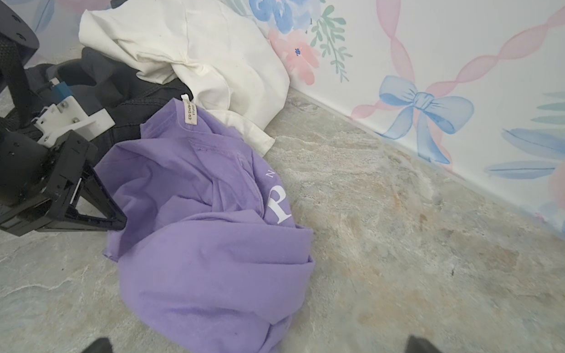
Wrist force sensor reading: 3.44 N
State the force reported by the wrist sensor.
3.44 N
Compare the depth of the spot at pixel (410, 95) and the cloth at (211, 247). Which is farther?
The spot at pixel (410, 95).
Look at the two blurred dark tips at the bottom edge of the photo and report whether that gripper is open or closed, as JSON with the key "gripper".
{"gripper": "open"}
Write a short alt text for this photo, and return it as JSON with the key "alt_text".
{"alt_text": "A crumpled purple cloth on a stone-patterned surface, with white and dark fabric and a black robot gripper beside it"}
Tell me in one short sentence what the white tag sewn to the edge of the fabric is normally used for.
It normally shows the brand, size or care information of the item.
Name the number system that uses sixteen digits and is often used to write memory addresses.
Hexadecimal
